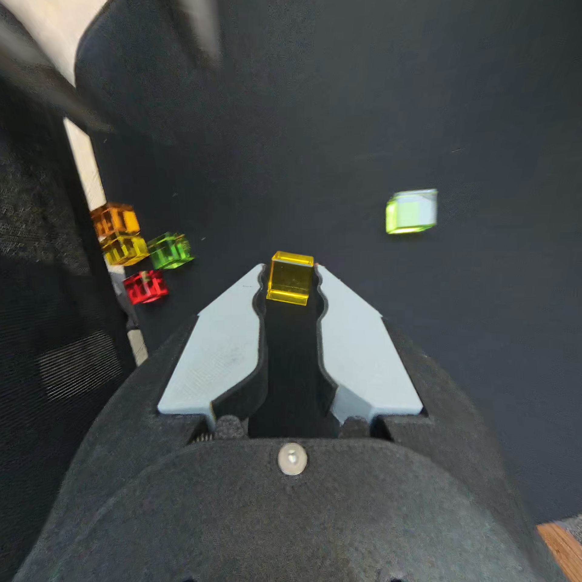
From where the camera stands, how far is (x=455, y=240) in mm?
185

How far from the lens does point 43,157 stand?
19.2cm

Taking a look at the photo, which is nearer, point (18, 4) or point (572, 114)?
point (572, 114)

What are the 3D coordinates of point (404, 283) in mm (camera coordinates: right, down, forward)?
(90, -6, 194)

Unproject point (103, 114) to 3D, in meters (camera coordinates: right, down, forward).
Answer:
(-0.176, -0.165, 0.228)

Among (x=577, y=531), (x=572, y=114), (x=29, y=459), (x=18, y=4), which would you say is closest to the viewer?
(x=29, y=459)

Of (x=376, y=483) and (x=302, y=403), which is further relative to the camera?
(x=302, y=403)

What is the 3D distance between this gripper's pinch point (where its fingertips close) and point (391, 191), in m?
0.107

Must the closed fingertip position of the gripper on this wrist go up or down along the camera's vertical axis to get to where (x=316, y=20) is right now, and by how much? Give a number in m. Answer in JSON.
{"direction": "up", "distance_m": 0.188}

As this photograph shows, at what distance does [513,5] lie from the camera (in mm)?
164

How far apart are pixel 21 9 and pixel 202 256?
265 mm

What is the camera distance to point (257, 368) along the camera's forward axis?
0.241ft

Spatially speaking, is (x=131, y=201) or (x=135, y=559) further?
(x=131, y=201)

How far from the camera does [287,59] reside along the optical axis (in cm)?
19.1

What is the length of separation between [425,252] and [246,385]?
0.177 metres

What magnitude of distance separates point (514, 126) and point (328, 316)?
0.675ft

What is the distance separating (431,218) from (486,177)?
5.8 cm

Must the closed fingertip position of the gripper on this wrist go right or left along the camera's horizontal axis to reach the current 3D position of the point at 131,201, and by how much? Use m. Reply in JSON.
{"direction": "left", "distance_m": 0.155}

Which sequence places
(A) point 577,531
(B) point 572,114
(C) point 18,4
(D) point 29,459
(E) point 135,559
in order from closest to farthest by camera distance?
(E) point 135,559
(D) point 29,459
(B) point 572,114
(C) point 18,4
(A) point 577,531

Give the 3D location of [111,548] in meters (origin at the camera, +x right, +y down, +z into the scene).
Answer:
(-0.029, 0.041, 0.039)

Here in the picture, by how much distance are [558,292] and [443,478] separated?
0.697 ft

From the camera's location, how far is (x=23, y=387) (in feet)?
0.455

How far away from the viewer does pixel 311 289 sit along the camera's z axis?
0.205 meters

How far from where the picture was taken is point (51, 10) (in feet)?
0.707

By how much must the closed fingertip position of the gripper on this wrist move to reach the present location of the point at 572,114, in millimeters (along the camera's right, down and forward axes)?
(194, -107, 15)

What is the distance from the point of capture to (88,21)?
21.2 cm

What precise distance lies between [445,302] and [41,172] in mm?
327
